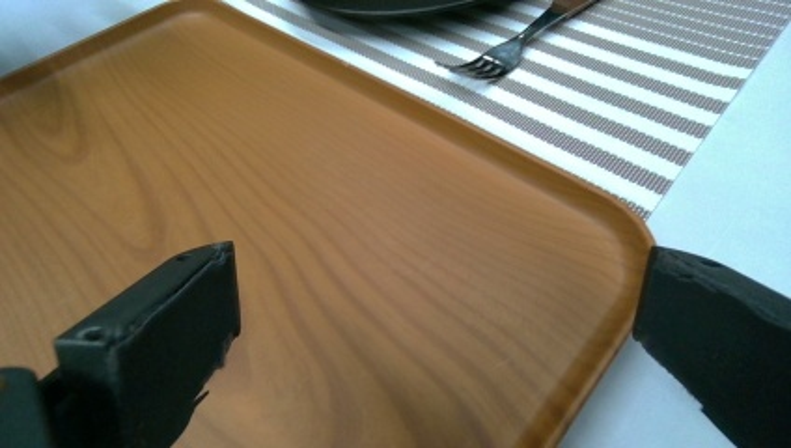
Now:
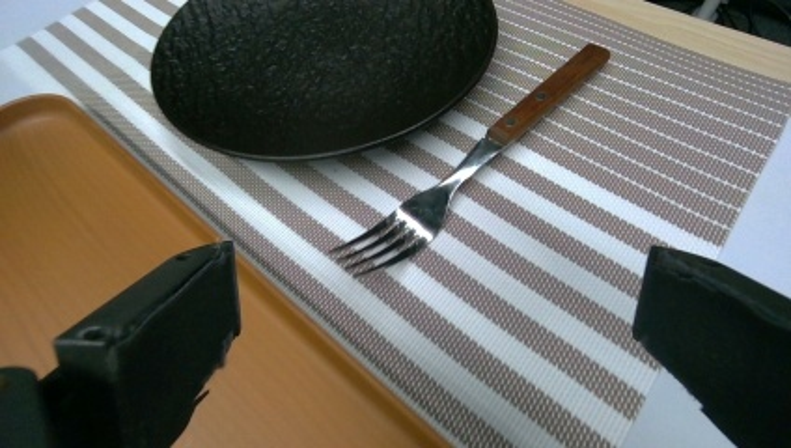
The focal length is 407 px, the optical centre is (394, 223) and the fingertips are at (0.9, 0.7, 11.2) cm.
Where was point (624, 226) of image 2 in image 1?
[668, 62]
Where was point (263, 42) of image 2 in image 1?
out of view
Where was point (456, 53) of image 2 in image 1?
out of view
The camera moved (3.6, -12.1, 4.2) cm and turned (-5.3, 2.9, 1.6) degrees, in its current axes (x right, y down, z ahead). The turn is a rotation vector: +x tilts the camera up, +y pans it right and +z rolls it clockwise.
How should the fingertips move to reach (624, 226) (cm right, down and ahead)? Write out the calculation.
Same point in image 1: (668, 62)
Lens distortion: small
Without the rotation = (668, 62) rotated by (5.3, -2.9, -1.6) degrees = (645, 15)
Disparity in y = 15 - 226 = -211 px
Pixels from centre = 15 - 223 = -208 px
Depth = (focal length * move down - pixels from centre * move ahead) / disparity = (407 * (-12.1) - (-208) * 4.2) / (-211) = (-4924.7 - (-873.6)) / (-211) = -4051.1 / (-211) = 19.2 cm
Right of the camera = (x - centre x) * depth / focal length = (624 - 394) * 19.2 / 407 = 10.9 cm
Down from the camera = (y - centre y) * depth / focal length = (226 - 223) * 19.2 / 407 = 0.1 cm
From the fingertips = (right, down, depth) - fingertips = (10.9, 0.1, 19.2) - (0.9, 0.7, 11.2) = (10.0, -0.6, 8.0) cm
Between the fingers? no
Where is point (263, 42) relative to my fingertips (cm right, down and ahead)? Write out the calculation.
Same point in image 1: out of view, so can't triangulate
Depth by eye ≈ 26.6 cm
Right of the camera ≈ -8.6 cm
Down from the camera ≈ -12.0 cm
From the fingertips = (right, down, depth) - fingertips = (-8.6, -12.0, 26.6) - (0.9, 0.7, 11.2) = (-9.5, -12.7, 15.4) cm
Between the fingers? no
